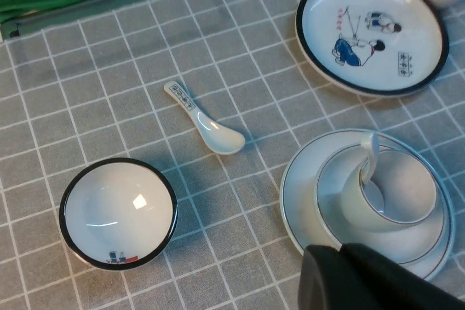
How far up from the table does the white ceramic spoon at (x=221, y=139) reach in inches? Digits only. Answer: 0.7
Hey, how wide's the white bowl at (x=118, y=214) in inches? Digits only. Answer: 4.4
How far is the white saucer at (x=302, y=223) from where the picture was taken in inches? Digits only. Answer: 17.1
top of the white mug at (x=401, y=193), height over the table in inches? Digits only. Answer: 3.6
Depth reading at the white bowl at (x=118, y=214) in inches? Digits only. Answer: 16.7
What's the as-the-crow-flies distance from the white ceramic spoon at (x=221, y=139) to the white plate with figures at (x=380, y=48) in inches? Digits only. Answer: 10.0
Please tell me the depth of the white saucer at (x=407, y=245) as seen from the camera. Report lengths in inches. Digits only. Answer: 15.7
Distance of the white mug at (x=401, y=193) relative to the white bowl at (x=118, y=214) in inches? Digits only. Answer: 11.0
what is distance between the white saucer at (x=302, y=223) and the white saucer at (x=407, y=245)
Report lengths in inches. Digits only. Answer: 3.8
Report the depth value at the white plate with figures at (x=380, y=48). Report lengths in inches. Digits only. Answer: 21.2
